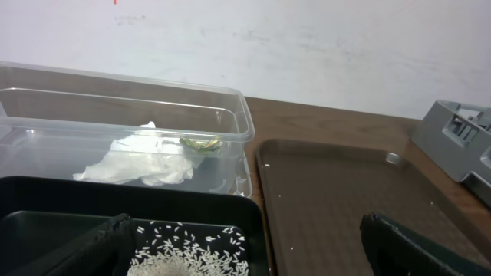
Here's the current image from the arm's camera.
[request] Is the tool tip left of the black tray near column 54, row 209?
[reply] No
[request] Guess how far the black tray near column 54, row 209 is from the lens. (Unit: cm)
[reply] 25.8
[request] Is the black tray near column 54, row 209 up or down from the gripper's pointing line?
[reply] down
